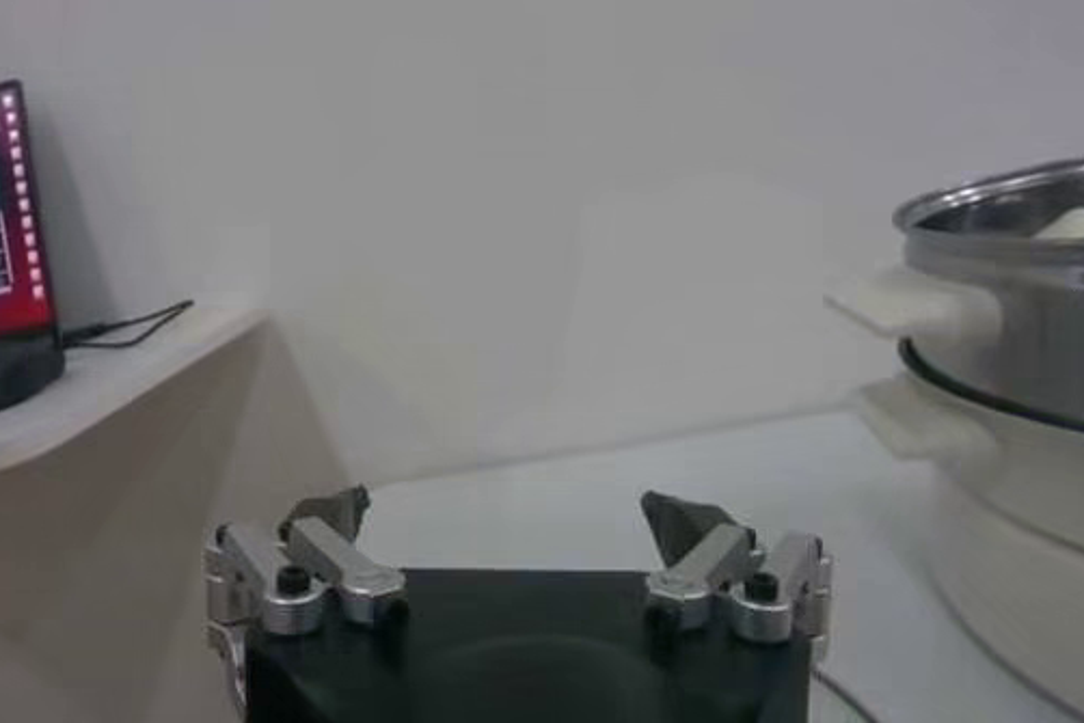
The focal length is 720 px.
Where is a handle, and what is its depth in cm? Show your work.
Pixel: (901, 303)
Edges: (828, 297), (1000, 309)
Size in the image = √((1000 - 828)² + (309 - 297)²) = 172 px
True size ≈ 7.1 cm
Depth = focal length · true size / size in the image = 720 · 7.1 / 172 = 29.7 cm
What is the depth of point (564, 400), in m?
0.666
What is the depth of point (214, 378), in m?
0.718
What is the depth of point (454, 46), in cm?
61.9
